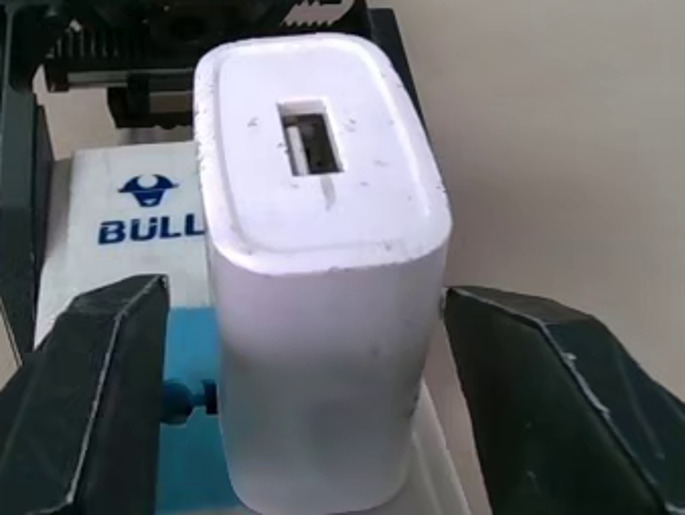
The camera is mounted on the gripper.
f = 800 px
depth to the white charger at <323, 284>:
8.3 cm
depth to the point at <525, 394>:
8.6 cm
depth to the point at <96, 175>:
14.7 cm
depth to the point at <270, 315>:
8.5 cm
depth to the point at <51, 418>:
6.8 cm
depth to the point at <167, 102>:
18.3 cm
